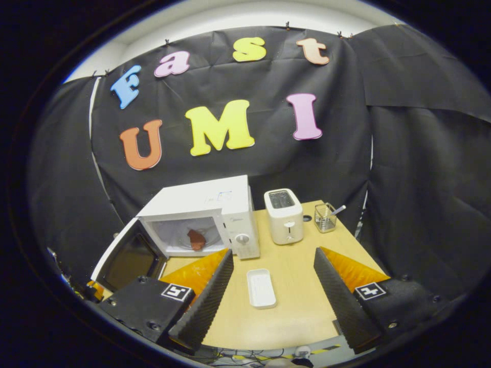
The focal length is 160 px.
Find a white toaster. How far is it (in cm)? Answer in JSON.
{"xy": [282, 203], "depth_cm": 62.7}
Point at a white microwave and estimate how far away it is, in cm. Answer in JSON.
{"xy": [207, 207], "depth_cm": 46.5}
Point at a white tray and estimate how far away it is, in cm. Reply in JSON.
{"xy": [259, 282], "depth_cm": 42.6}
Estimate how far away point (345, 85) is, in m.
0.731
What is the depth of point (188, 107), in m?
0.732
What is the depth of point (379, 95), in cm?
63.7
